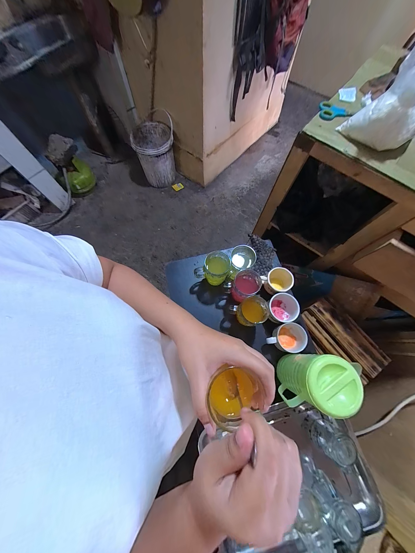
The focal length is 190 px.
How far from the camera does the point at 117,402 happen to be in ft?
0.626

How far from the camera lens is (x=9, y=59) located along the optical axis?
861 mm

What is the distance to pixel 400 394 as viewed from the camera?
2.255ft

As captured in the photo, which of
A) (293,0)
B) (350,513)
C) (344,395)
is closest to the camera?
(344,395)

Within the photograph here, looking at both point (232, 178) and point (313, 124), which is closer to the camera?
point (313, 124)

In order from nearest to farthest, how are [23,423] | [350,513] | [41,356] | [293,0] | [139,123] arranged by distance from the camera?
[23,423], [41,356], [350,513], [293,0], [139,123]

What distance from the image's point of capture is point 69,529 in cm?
13.5

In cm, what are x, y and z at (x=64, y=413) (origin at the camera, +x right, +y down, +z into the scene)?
(-11.8, 11.4, 16.0)

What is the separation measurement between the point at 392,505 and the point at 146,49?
1880 mm

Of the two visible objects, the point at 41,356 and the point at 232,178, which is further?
the point at 232,178

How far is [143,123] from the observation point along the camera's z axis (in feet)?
4.461

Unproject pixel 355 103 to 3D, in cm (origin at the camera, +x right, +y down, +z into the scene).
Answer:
(39.8, -46.7, 52.0)

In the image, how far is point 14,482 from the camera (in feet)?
0.418

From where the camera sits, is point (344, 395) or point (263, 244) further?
point (263, 244)

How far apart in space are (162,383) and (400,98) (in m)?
0.665

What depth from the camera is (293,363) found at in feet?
1.534

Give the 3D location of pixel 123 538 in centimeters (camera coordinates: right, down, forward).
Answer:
(-7.1, 22.0, 16.1)

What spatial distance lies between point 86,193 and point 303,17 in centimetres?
178.0

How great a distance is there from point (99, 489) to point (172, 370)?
0.584 feet

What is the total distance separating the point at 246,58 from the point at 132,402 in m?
1.718

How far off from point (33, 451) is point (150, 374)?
0.113m

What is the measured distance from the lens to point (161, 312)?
11.29 inches

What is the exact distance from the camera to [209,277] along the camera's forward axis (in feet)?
1.892
